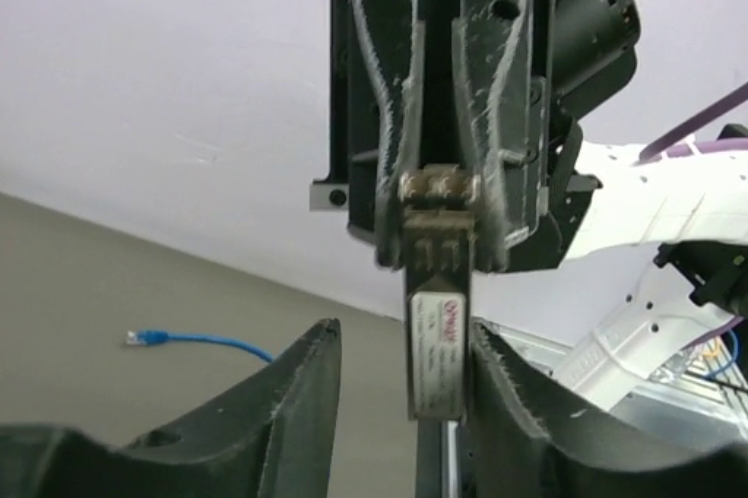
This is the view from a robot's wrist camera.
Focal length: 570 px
> How wide is the white label where the fingers would close on it? Roughly is fine. Tell me briefly.
About 1 cm across.
> Could you estimate how far the white label is from the camera? Roughly is fine. Tell me briefly.
I'd say 11 cm.
